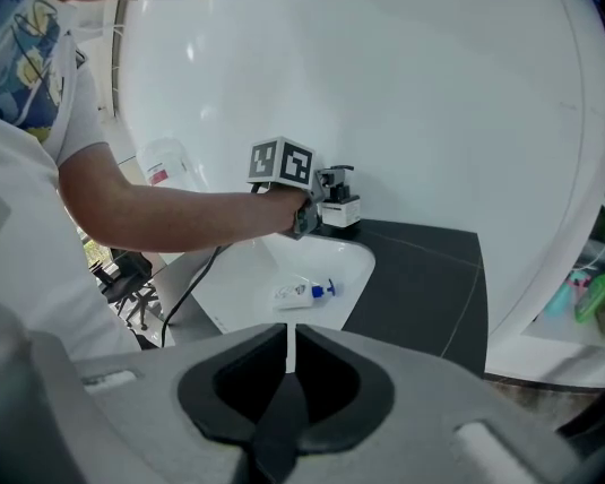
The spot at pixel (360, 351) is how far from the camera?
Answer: Roughly 71 mm from the viewpoint.
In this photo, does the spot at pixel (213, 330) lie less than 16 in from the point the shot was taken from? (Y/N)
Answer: Y
